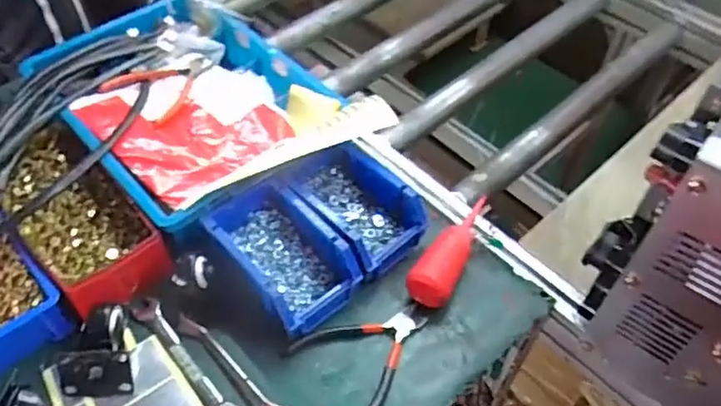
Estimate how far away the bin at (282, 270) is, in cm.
66.2
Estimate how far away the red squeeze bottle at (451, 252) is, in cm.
69.4
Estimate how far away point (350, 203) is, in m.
0.68
